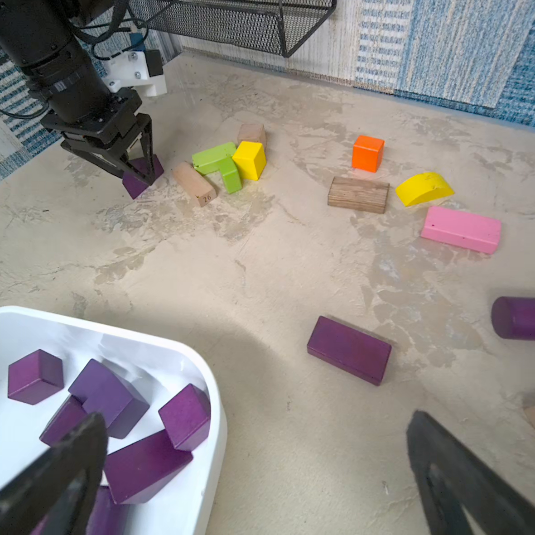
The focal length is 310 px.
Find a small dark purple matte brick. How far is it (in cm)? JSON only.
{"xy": [349, 349], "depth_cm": 24.1}
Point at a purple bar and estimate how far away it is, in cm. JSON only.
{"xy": [186, 416], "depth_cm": 21.7}
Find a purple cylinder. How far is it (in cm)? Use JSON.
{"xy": [530, 318], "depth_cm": 21.7}
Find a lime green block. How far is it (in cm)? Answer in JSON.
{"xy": [207, 158], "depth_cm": 40.3}
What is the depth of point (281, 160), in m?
0.400
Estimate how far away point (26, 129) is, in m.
0.559
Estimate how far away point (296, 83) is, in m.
0.498
